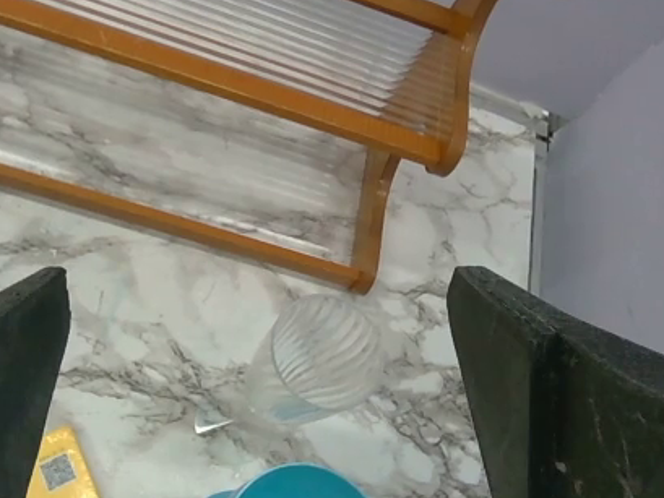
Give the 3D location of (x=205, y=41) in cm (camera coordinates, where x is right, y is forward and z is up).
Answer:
(-12.0, 58.8, 19.7)

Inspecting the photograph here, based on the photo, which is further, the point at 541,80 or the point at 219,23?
the point at 541,80

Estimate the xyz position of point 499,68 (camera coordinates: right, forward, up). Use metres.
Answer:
(0.179, 0.686, 0.194)

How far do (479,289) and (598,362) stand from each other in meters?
0.042

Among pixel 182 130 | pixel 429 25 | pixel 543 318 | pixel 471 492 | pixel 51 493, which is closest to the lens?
pixel 543 318

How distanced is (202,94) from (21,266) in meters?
0.220

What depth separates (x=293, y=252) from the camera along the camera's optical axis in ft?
1.675

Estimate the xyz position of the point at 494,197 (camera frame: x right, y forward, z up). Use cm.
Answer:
(16.0, 64.3, 5.2)

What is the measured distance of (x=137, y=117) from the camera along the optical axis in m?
0.539

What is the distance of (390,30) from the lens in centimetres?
50.2

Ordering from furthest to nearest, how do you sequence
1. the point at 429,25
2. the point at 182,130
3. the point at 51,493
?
the point at 182,130 → the point at 429,25 → the point at 51,493

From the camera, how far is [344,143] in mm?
603

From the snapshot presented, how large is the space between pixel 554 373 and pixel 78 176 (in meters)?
0.474

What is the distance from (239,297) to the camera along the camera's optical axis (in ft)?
1.672

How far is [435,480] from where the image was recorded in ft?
1.670

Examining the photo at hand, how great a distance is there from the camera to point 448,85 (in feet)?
1.476

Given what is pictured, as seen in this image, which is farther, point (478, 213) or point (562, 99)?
point (562, 99)

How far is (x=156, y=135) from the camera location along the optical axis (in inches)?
21.20

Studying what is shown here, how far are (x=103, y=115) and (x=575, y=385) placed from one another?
511 mm

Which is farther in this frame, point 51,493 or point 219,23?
point 219,23

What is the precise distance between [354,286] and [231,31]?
27.4cm

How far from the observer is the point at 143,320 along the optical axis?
18.77 inches
